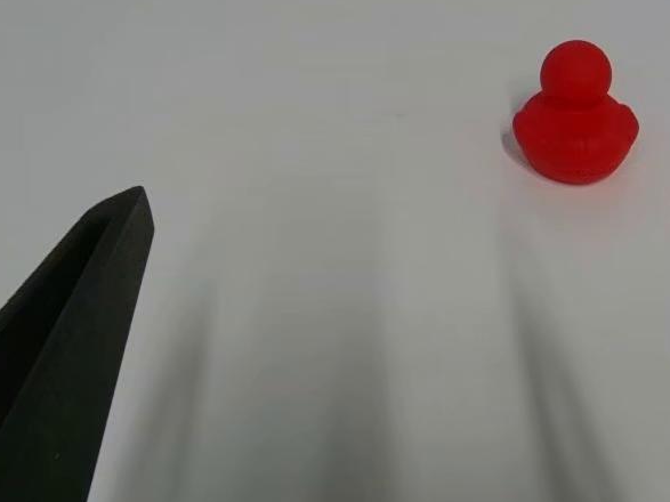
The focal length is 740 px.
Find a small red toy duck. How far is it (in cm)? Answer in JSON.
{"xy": [578, 126], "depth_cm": 26.7}
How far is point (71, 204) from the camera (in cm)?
29.0
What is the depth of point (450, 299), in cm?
24.0
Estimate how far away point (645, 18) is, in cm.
36.9
